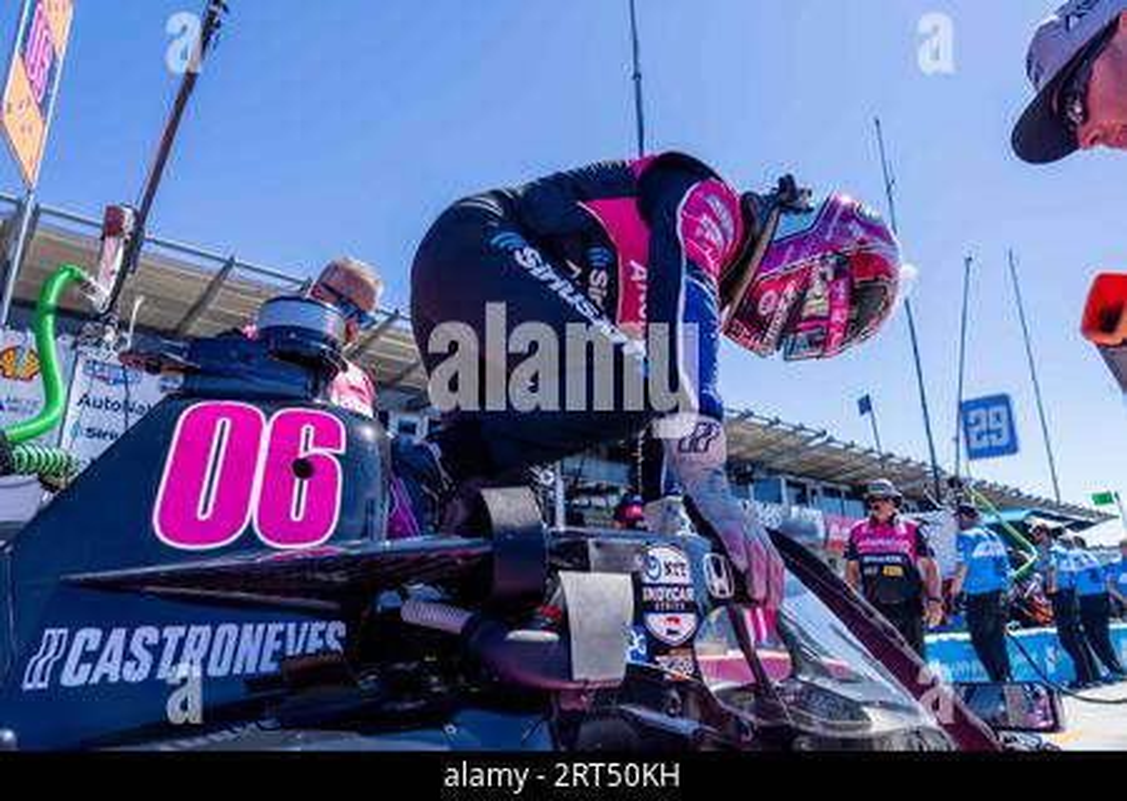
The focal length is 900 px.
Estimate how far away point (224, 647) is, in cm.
76.1
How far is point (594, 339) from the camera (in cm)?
120.6
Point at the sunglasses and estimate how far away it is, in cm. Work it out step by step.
Pixel: (1083, 81)
Edges: (1070, 123), (1110, 26)
Apparent size = √((1110 − 1070)² + (123 − 26)²) = 105 px
True size ≈ 14.2 cm
Depth = focal length × true size ÷ apparent size = 900 × 14.2 ÷ 105 = 121.7 cm
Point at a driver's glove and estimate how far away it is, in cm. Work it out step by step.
Pixel: (722, 506)
Edges: (679, 421), (780, 607)
Apparent size = √((780 − 679)² + (607 − 421)²) = 212 px
True size ≈ 23.4 cm
Depth = focal length × true size ÷ apparent size = 900 × 23.4 ÷ 212 = 99.3 cm
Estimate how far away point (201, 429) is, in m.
0.86
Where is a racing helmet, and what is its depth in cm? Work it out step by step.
Pixel: (812, 276)
Edges: (747, 349), (870, 209)
Apparent size = √((870 − 747)² + (349 − 209)²) = 186 px
True size ≈ 32.0 cm
Depth = focal length × true size ÷ apparent size = 900 × 32.0 ÷ 186 = 154.8 cm
